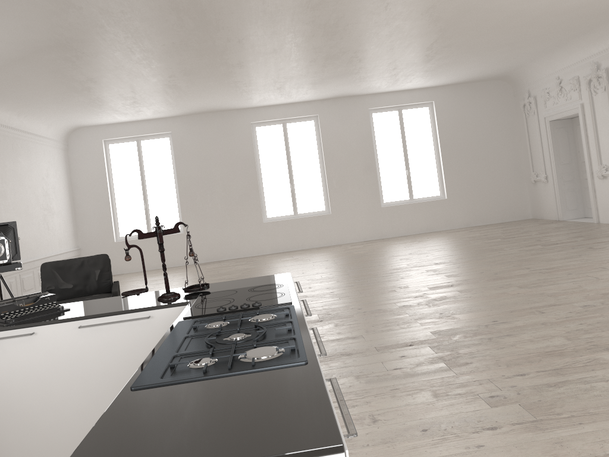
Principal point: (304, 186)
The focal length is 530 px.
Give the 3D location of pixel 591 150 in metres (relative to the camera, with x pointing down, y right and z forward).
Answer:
(-0.76, 6.12, 11.21)

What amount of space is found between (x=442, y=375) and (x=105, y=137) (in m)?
11.7

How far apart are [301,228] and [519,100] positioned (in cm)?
672

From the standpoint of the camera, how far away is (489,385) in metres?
3.42

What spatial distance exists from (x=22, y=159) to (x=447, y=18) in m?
8.67

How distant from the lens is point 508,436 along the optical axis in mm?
2737

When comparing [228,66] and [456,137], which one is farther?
[456,137]

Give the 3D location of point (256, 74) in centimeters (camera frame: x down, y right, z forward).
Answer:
(-216, -93, 1017)

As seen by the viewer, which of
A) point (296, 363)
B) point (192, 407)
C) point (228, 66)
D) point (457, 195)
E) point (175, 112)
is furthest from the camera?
point (457, 195)

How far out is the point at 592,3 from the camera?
8308mm

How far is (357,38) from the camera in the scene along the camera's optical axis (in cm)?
863

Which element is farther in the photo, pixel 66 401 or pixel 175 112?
pixel 175 112

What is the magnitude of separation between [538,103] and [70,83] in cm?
1064

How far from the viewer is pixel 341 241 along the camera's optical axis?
45.2ft

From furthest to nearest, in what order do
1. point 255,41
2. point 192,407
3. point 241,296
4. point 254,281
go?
point 255,41, point 254,281, point 241,296, point 192,407

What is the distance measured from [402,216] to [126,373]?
457 inches

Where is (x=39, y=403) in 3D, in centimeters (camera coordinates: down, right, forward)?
(116, -141, 280)

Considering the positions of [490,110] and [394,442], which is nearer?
[394,442]

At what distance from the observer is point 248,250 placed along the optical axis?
13.6 metres

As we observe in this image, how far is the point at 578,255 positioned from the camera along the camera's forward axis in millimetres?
7708

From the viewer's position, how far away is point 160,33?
23.5ft

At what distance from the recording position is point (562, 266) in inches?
276

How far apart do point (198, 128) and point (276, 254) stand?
3805 mm
